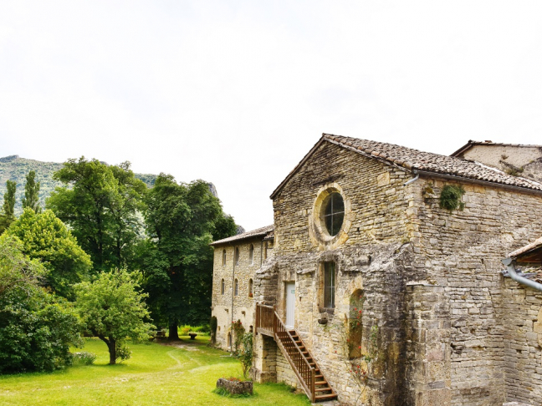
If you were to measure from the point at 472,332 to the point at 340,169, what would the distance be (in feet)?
19.9

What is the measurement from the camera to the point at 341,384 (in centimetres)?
1230

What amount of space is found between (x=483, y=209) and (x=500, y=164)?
204 inches

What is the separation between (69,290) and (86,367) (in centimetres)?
901

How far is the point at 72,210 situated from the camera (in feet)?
105

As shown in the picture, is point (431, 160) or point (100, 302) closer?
point (431, 160)

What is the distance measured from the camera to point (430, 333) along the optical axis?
1015 cm

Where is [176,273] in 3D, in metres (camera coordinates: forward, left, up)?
(33.97, 7.56, -5.68)

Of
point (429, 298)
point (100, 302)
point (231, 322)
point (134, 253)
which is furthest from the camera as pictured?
point (134, 253)

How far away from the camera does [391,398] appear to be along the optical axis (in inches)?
395

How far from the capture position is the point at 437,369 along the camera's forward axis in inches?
397

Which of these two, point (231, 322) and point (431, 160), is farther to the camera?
point (231, 322)

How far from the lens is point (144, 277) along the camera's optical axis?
1288 inches

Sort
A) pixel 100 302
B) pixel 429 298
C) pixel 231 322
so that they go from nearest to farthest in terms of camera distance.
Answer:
pixel 429 298, pixel 100 302, pixel 231 322

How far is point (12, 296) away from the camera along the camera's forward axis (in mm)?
16591

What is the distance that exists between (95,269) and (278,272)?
21140 millimetres

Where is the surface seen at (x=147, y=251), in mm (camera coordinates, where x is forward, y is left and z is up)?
(33118, 9654, -3833)

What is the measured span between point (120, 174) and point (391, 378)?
107 ft

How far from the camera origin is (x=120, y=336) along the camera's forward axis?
20.3 metres

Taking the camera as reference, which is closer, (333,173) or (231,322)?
(333,173)

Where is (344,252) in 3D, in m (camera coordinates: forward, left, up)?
(12.87, -2.24, -1.52)

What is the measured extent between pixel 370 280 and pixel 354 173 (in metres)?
3.73

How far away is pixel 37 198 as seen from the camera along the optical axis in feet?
122
